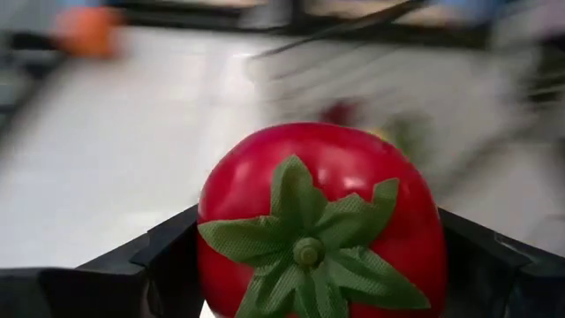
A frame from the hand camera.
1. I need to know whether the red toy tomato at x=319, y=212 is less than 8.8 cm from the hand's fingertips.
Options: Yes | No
Yes
